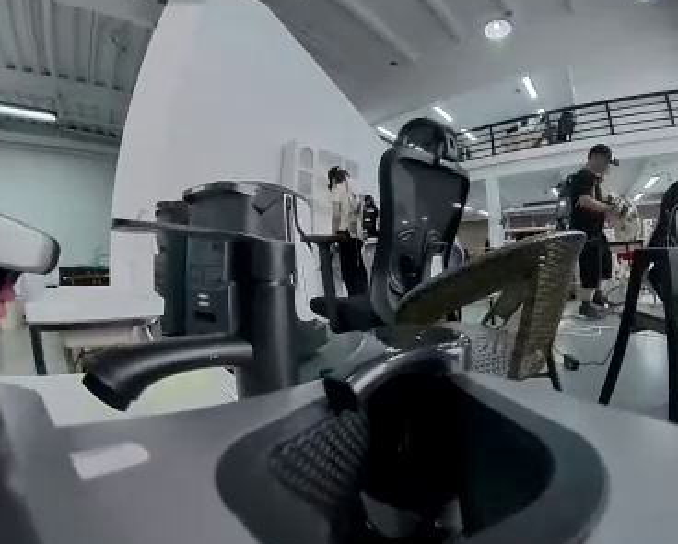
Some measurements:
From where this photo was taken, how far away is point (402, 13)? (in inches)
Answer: Roughly 170.2 in.
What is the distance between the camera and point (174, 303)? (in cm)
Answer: Roughly 172.1 cm.
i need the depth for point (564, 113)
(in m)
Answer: Roughly 3.615 m.
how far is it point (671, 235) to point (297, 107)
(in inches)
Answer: Roughly 135.7 in.
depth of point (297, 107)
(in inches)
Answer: Roughly 117.1 in.
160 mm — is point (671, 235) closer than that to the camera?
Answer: No.
